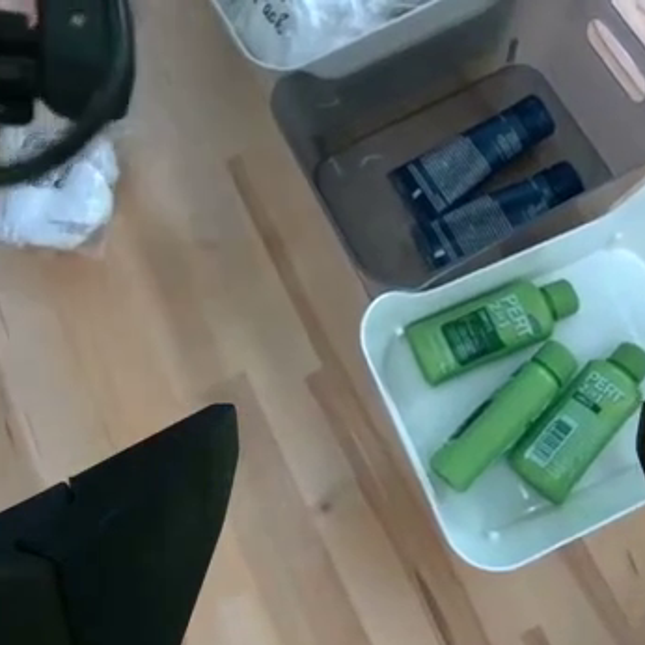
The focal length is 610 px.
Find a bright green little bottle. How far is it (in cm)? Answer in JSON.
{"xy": [502, 323], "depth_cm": 34.2}
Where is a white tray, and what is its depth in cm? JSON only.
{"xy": [631, 260], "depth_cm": 37.8}
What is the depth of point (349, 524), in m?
0.347
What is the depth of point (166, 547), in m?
0.081
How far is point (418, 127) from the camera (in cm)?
40.5
